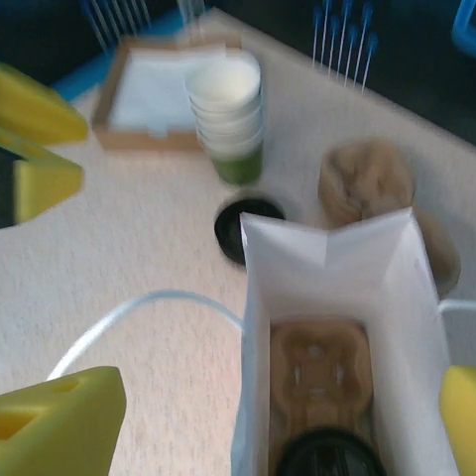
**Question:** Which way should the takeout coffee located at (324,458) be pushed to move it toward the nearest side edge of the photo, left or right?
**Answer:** right

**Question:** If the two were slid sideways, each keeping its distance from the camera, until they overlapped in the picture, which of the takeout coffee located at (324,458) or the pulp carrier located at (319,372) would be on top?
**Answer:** the takeout coffee

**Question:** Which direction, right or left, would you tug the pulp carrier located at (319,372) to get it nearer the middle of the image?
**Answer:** left

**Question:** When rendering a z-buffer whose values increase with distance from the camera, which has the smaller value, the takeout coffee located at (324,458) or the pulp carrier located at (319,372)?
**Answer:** the takeout coffee

